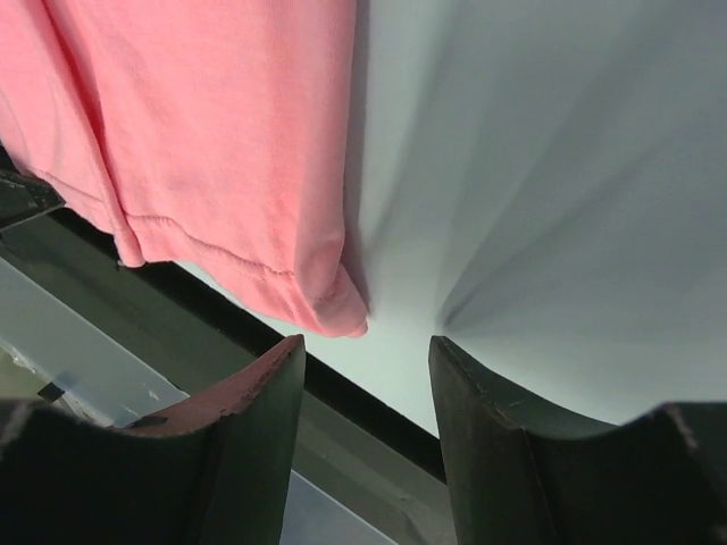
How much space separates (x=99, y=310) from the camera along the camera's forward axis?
34.2 cm

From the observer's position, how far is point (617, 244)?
0.113 m

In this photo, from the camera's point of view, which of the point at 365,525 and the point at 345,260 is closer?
the point at 345,260

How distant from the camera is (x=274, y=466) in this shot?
0.102m

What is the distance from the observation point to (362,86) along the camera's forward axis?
0.120 meters

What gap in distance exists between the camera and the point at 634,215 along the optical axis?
106 mm

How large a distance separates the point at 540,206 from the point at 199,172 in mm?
118

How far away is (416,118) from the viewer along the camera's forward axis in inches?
4.64

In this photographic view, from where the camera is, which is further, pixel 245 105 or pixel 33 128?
pixel 33 128

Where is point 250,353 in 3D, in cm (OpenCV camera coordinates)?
(-6.6, 4.8, 25.4)

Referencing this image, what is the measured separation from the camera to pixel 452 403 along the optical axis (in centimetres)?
11.5

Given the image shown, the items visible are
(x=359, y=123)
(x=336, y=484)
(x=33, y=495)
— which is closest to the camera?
(x=33, y=495)

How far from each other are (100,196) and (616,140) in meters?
0.202

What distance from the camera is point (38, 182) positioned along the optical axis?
0.237 metres

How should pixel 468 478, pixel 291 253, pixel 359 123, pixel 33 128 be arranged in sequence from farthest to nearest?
pixel 33 128
pixel 291 253
pixel 359 123
pixel 468 478

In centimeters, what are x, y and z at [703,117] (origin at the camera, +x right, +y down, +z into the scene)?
(6.7, -3.0, 8.7)

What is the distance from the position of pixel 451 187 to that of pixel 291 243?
0.062m

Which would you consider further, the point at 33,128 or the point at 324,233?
the point at 33,128

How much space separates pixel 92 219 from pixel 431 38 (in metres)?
0.203

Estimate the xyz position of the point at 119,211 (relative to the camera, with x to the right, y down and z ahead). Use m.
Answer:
(-0.111, -0.027, 0.201)

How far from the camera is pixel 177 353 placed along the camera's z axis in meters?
0.310

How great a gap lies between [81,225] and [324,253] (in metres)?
0.197

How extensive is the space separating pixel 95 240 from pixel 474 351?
0.767 ft
